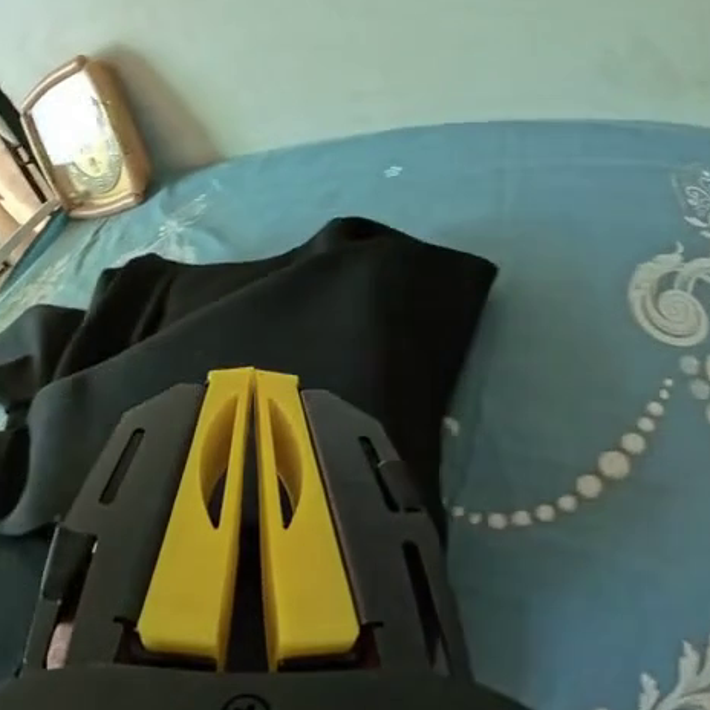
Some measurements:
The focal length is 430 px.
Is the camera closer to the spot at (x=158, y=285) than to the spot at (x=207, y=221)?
yes
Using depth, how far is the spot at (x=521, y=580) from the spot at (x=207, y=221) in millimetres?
702 millimeters
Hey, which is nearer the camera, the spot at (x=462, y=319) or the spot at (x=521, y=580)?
the spot at (x=521, y=580)
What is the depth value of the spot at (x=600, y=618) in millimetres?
214 millimeters
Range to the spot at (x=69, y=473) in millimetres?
328 millimeters
